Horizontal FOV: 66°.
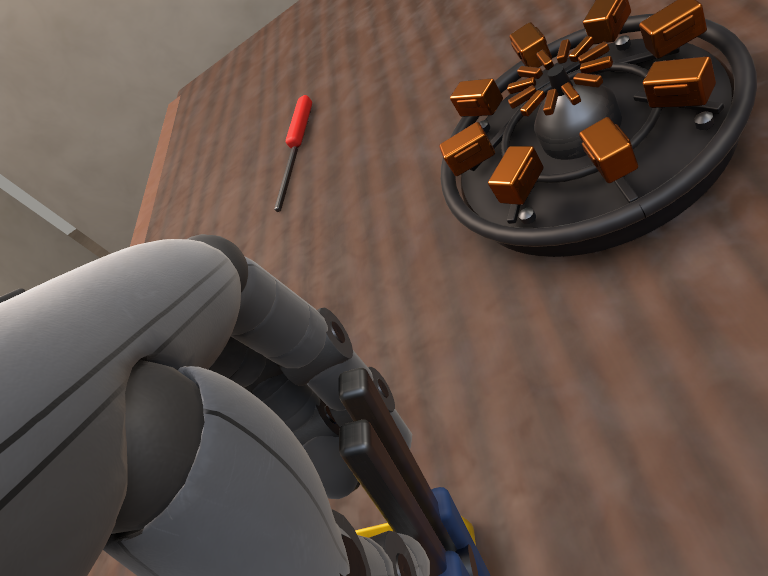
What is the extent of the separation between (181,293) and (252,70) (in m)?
1.281

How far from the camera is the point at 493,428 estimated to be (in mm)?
464

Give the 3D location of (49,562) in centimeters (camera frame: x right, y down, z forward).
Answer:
(-3.4, 2.8, 6.0)

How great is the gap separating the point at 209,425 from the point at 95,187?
9.210ft

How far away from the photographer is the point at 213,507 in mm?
82

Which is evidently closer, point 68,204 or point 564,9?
point 564,9

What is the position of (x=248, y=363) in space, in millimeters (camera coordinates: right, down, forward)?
(-39, 22, 170)

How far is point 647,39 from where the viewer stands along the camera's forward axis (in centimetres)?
50.7

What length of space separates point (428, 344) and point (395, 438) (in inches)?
15.41

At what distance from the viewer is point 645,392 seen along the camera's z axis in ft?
1.363

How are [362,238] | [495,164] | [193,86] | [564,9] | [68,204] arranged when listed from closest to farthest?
[495,164], [362,238], [564,9], [193,86], [68,204]

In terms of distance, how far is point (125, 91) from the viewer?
228.7 cm

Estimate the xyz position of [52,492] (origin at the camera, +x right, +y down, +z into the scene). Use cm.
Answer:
(-3.5, 2.2, 6.2)

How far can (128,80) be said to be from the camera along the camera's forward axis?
225.9 cm

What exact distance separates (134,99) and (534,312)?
7.403ft

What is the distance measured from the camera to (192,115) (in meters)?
1.313

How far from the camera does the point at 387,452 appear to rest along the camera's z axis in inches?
5.83

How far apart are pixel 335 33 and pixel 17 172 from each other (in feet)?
6.464

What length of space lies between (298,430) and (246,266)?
6.9 centimetres

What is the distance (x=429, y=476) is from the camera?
47.0 cm

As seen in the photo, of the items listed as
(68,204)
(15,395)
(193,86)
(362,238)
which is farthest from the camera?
(68,204)

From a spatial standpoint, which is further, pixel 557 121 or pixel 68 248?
pixel 68 248
